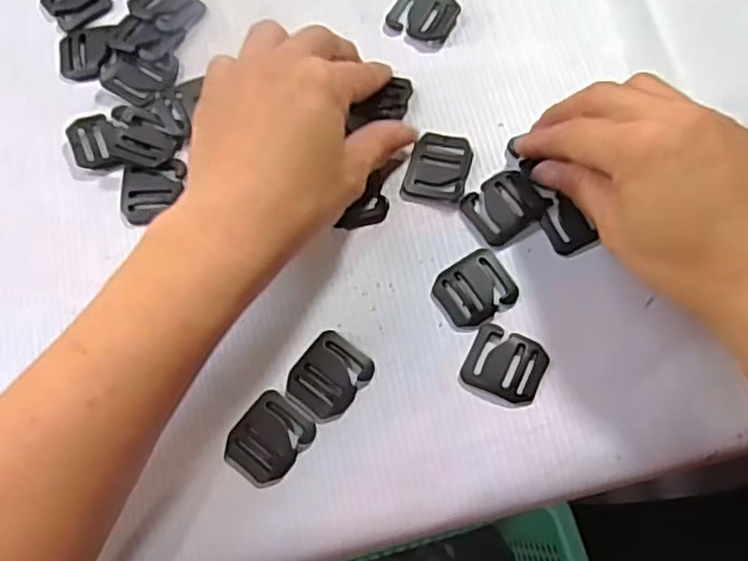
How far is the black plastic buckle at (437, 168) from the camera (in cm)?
33.0
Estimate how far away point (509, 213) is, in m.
0.322
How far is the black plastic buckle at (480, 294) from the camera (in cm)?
31.3
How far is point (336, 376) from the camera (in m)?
0.299
